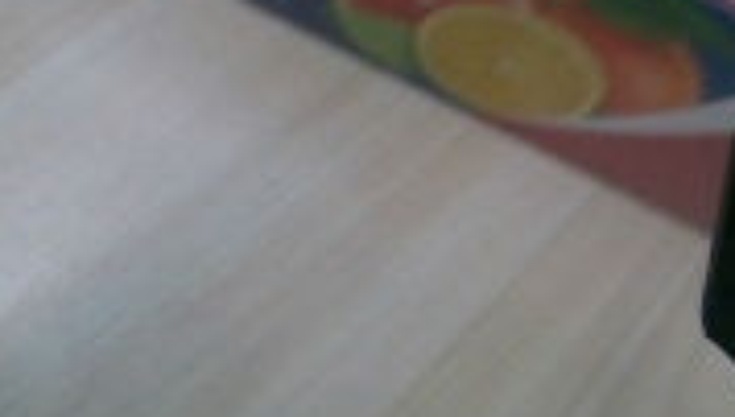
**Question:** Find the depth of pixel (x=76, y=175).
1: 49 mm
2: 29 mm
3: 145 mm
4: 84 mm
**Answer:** 3

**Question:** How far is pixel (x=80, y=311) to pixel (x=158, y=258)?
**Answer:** 15 mm

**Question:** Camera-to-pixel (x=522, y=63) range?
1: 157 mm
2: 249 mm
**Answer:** 1

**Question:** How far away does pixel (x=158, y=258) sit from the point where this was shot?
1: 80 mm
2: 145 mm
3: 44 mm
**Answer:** 2

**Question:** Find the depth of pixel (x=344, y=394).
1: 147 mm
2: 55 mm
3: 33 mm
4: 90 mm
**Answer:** 1

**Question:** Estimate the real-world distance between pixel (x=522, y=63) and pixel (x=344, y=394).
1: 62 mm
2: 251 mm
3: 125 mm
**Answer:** 1

